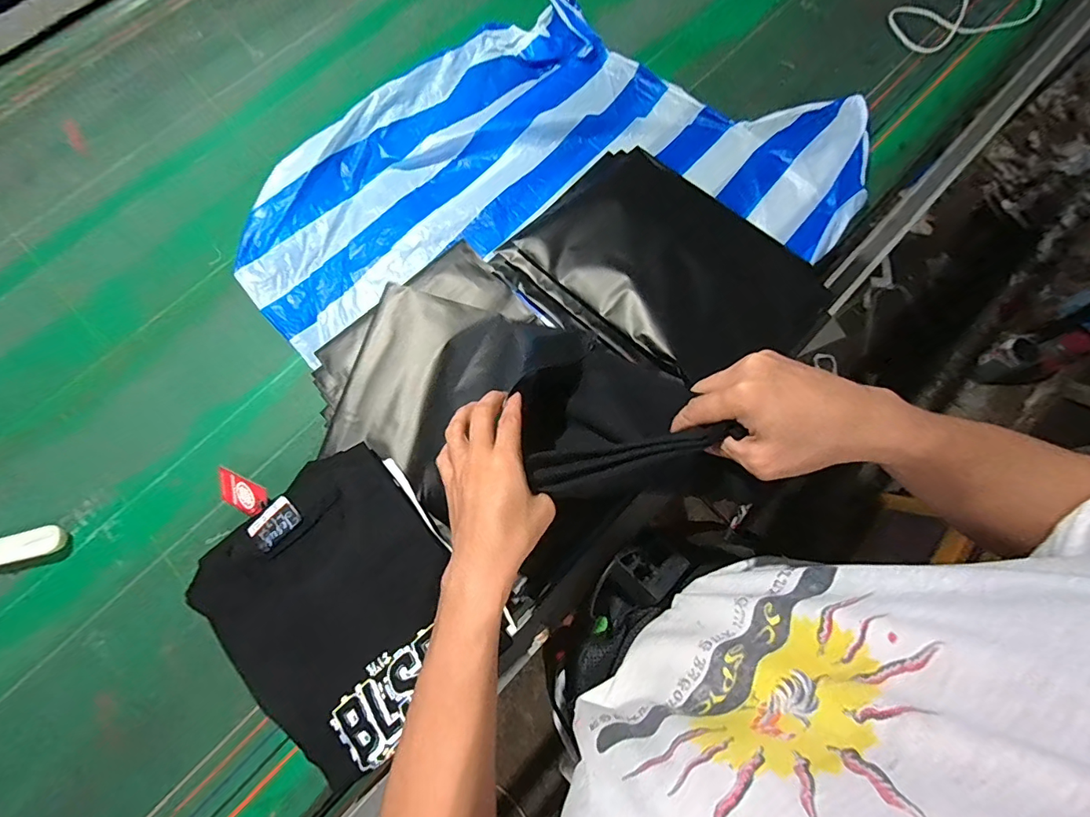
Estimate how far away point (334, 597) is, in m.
0.481
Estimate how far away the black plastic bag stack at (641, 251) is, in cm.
61.5
